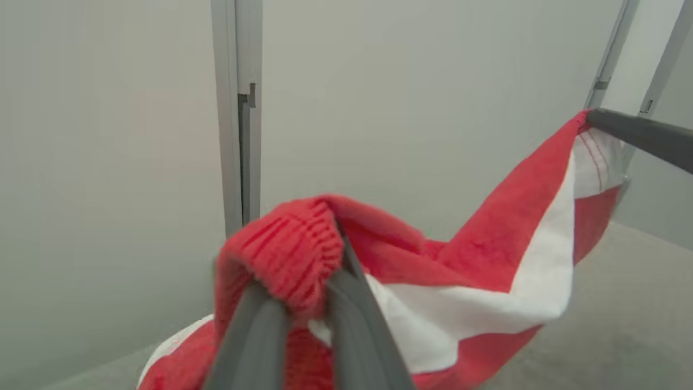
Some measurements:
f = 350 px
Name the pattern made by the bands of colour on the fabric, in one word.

stripes

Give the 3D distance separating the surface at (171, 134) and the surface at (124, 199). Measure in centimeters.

approximately 10.3 cm

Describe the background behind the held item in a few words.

pale grey panels with metal frames

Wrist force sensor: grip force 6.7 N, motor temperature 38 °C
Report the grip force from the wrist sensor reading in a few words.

6.7 N

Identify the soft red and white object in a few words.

a piece of knit clothing

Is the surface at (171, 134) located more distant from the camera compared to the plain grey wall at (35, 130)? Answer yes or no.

yes

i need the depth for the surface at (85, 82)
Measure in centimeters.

approximately 35.0 cm

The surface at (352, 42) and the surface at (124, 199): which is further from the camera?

the surface at (352, 42)

